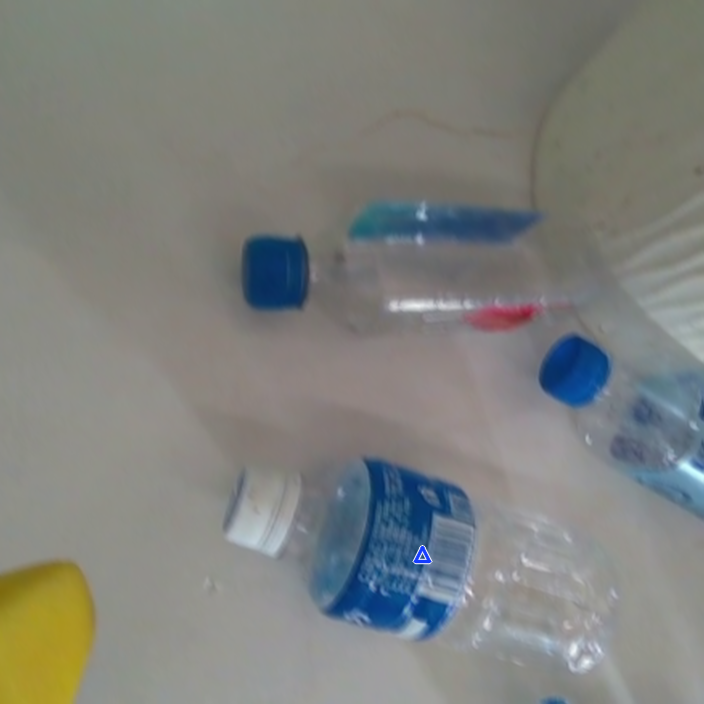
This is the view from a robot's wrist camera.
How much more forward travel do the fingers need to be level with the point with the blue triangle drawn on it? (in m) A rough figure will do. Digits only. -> 0.11
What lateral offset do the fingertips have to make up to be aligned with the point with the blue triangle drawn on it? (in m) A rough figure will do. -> 0.01 to the right
